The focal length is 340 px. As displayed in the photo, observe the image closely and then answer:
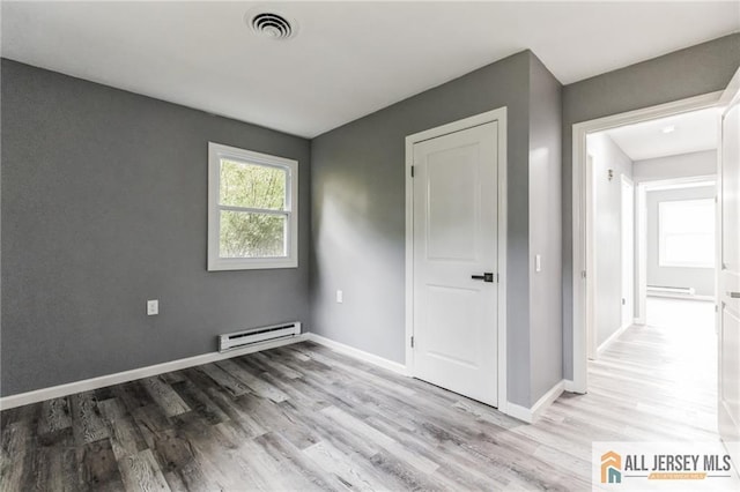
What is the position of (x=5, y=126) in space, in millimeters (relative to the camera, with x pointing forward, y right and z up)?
(2342, -2539, 833)

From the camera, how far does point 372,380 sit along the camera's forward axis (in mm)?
2891

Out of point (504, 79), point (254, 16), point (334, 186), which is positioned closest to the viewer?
point (254, 16)

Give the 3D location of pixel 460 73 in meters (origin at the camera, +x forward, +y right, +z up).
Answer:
(2.52, 0.68, 1.30)

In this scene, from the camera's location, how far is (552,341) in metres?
2.54

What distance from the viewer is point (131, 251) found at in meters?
2.87

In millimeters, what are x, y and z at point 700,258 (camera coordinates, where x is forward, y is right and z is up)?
(6945, 6814, -251)

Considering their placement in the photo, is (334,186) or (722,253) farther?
(334,186)

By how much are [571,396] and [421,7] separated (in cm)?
287

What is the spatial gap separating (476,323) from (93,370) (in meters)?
3.03

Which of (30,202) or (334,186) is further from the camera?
(334,186)

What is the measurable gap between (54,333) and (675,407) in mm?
4571

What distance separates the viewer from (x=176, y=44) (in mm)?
2182

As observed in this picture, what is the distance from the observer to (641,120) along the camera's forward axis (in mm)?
2352

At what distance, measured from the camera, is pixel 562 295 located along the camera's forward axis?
8.83ft

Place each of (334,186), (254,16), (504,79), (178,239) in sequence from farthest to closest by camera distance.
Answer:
(334,186) > (178,239) > (504,79) > (254,16)

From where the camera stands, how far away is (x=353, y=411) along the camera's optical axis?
7.70 feet

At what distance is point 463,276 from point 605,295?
2.44 m

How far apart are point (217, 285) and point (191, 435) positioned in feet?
5.32

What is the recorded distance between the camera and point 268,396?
2580 millimetres

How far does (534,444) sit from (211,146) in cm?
359

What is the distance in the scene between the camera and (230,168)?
11.6 feet

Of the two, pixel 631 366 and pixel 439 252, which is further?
pixel 631 366
